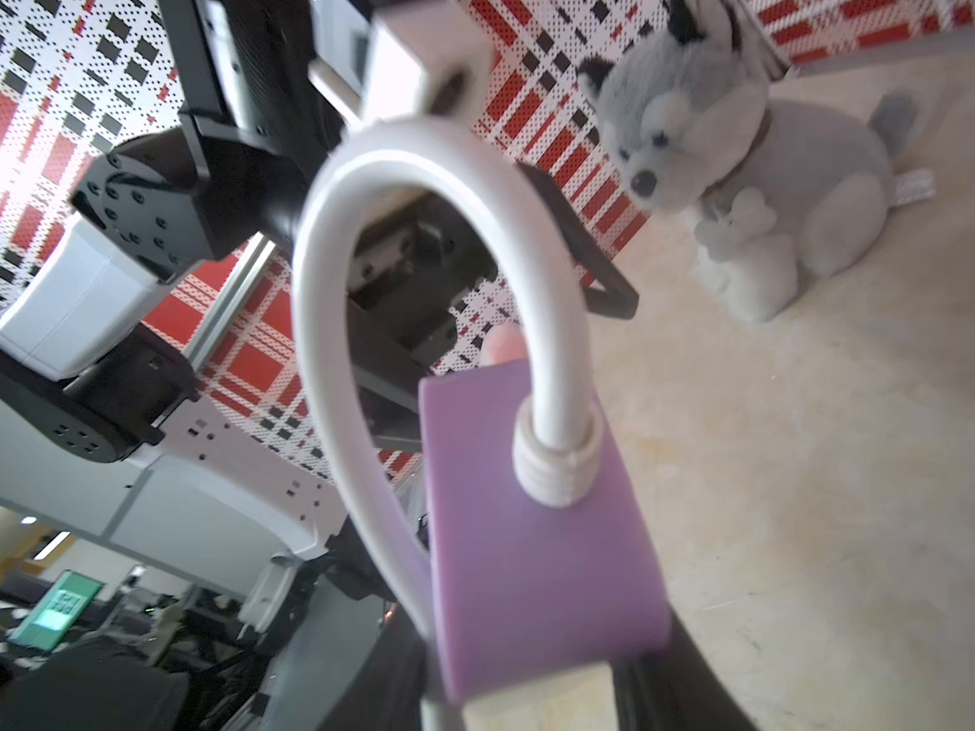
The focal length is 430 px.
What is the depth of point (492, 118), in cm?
63.7
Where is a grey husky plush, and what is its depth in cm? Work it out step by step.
Location: (773, 174)
Opposite edges: (666, 29), (862, 253)
Apparent size = √((862 - 666)² + (253 - 29)²) = 298 px
Physical size ≈ 21.2 cm
Depth = focal length · physical size / apparent size = 430 · 21.2 / 298 = 30.6 cm
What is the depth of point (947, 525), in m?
0.206
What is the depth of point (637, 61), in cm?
28.4
